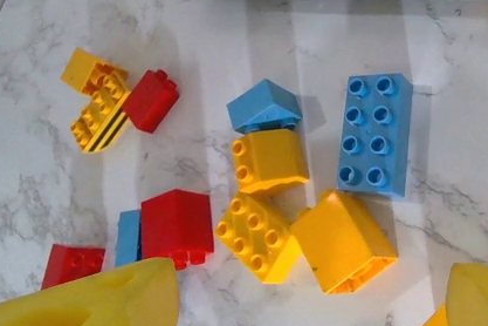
lateral correction for the yellow brick at pixel column 254, row 229 ... Left.
the blue brick at pixel column 373, row 153 horizontal offset from tool tip ... 3.0 centimetres right.
jaw tips to the small red studded plastic brick at pixel column 176, row 217 forward along the tool axis ... 15.5 centimetres.
the small red studded plastic brick at pixel column 176, row 217 sideways correction ... 8.3 centimetres left.
